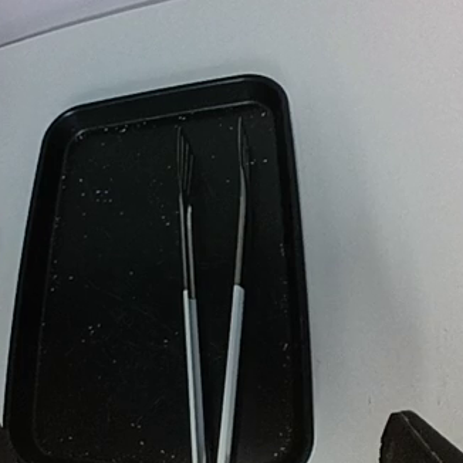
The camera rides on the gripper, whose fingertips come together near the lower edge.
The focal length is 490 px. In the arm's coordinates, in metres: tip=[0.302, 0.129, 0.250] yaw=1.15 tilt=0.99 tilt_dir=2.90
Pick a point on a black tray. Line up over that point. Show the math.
Black tray: pixel (98, 379)
Where the gripper would land: (295, 443)
Error right in the picture ≈ -0.153 m
Error up in the picture ≈ 0.054 m
Picture right, in the arm's axes = (cos(yaw), sin(yaw)) = (cos(1.15), sin(1.15)) = (0.408, 0.913)
Picture up, in the arm's axes = (-sin(yaw), cos(yaw)) = (-0.913, 0.408)
Move = error right × picture right + error up × picture up = -0.153 × (0.408, 0.913) + 0.054 × (-0.913, 0.408) = (-0.112, -0.118) m
Target = tip + move = (0.302, 0.129) + (-0.112, -0.118) = (0.190, 0.011) m
Distance to move = √((-0.112)² + (-0.118)²) = 0.163 m
Already lined up (within 0.02 m)? 0.163 ≥ 0.02, so no
